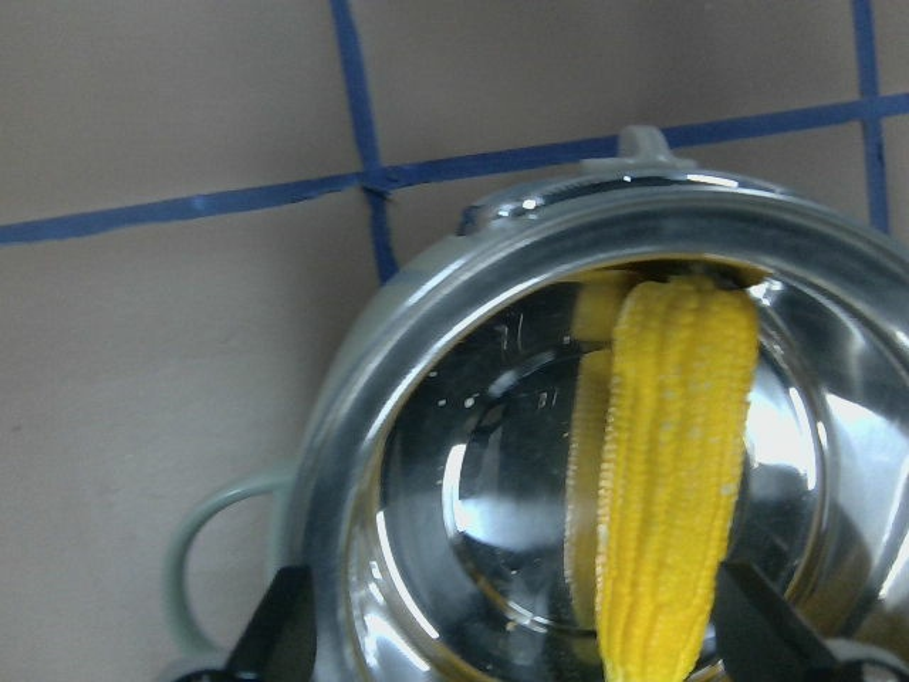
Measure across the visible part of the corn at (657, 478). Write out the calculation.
True size ~ 4.5 cm
Opposite edges: (599, 473), (738, 486)
Size in the image = sqrt((738 - 599)**2 + (486 - 473)**2) = 140 px
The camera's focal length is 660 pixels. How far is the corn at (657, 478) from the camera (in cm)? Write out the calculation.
Distance from the camera = focal length * true size / size in the image = 660 * 4.5 / 140 = 21.2 cm
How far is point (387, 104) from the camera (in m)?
0.296
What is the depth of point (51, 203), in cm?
29.0
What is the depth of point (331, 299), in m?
0.305
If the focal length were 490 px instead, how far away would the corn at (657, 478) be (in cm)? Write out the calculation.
Distance from the camera = focal length * true size / size in the image = 490 * 4.5 / 140 = 15.8 cm
